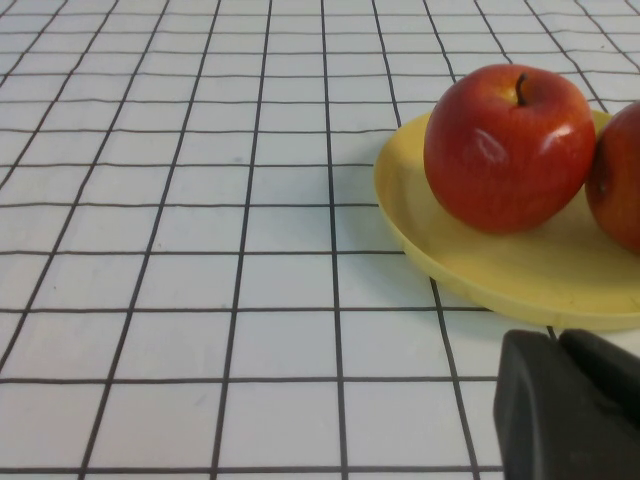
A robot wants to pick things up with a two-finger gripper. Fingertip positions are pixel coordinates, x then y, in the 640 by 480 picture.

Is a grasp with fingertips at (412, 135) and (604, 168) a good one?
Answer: Yes

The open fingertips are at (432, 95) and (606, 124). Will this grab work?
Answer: No

